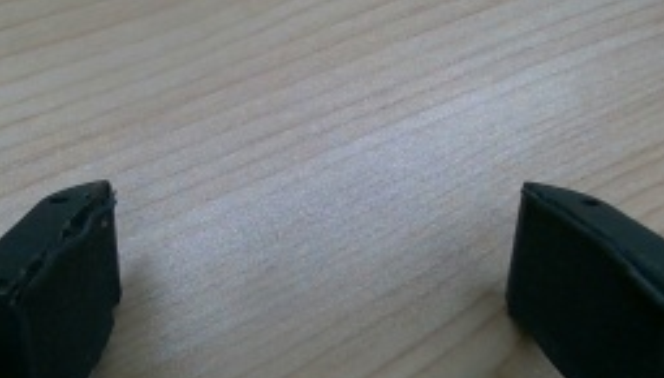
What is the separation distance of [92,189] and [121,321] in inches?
1.06

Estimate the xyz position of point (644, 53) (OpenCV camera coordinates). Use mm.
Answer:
(73, -32, 144)

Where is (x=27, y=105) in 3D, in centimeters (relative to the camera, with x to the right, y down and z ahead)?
(-6.8, -1.9, 11.7)

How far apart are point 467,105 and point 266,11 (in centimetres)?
5.3

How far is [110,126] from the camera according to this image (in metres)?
0.117

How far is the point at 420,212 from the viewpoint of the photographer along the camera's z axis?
116 millimetres

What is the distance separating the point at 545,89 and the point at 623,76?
0.020 meters

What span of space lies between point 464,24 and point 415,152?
1.60 inches

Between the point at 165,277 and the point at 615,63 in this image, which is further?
the point at 615,63

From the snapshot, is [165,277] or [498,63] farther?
[498,63]

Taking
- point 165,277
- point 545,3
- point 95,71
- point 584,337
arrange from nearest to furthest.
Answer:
point 584,337
point 165,277
point 95,71
point 545,3

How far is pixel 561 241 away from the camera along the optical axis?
0.083m

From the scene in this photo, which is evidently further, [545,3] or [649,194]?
[545,3]

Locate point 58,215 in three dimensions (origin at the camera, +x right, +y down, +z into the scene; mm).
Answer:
(-40, 4, 77)

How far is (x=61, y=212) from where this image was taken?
78 millimetres

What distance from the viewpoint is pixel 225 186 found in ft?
0.372

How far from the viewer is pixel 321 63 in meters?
0.132

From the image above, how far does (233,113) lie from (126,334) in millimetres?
52

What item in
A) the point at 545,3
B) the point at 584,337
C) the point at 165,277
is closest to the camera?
the point at 584,337

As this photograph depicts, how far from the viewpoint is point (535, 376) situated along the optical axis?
0.103 metres

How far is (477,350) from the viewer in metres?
0.104

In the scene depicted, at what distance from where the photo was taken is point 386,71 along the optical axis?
5.22 inches
